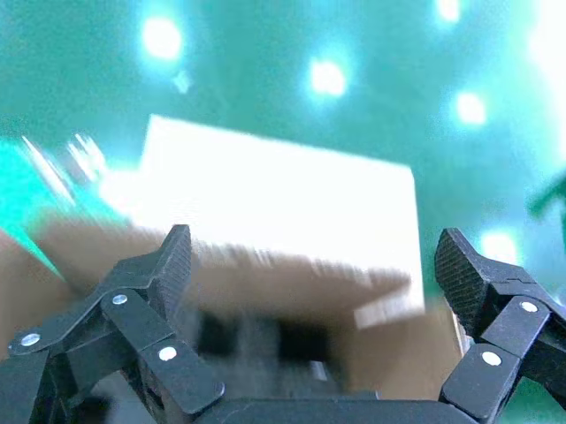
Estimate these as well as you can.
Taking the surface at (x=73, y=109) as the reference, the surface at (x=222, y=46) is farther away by 8.4 centimeters.
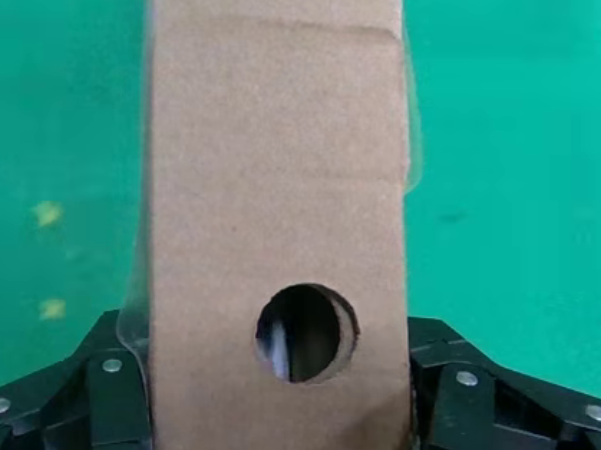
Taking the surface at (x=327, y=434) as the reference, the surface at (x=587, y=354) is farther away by 34.6 centimeters.
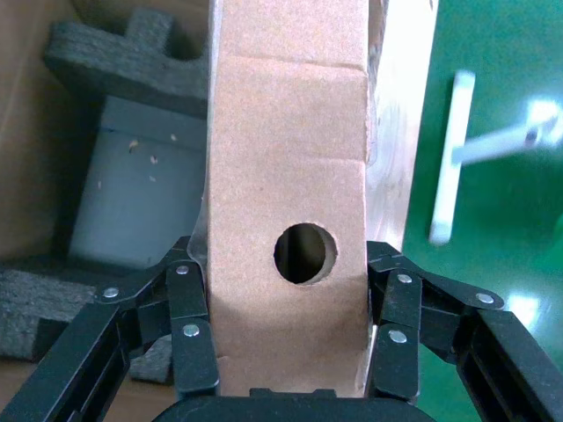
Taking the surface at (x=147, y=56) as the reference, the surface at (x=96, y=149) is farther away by 6.5 centimeters.
